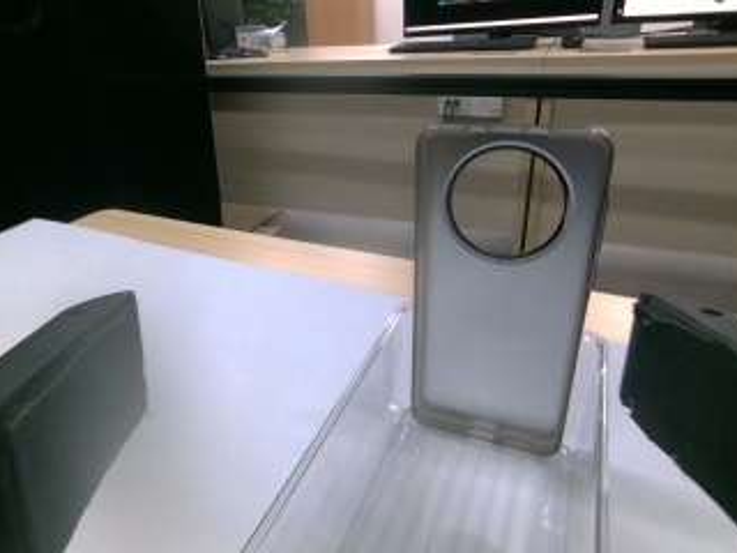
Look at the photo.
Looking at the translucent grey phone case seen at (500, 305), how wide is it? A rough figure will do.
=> Roughly 8cm.
